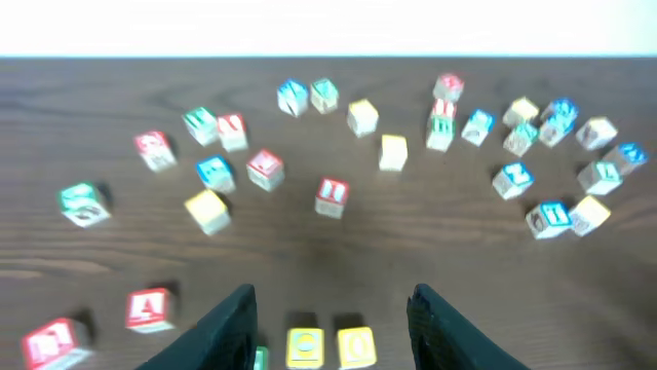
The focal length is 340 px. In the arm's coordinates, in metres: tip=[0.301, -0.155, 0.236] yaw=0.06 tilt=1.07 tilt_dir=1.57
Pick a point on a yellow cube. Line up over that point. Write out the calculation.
Yellow cube: pixel (304, 347)
Going straight down, the gripper lands: below the image
Offset right in the image ~ 0.002 m
Offset up in the image ~ 0.021 m
Image right, in the arm's axes = (cos(yaw), sin(yaw)) = (cos(0.06), sin(0.06)) = (0.998, 0.060)
Image up, in the arm's axes = (-sin(yaw), cos(yaw)) = (-0.060, 0.998)
Move = offset right * image right + offset up * image up = 0.002 * (0.998, 0.060) + 0.021 * (-0.060, 0.998) = (0.001, 0.021) m
Goal = tip + move = (0.301, -0.155) + (0.001, 0.021) = (0.302, -0.134) m
Distance to move = sqrt(0.001**2 + 0.021**2) = 0.021 m
Lined up already (within 0.02 m)? 0.021 >= 0.02, so no
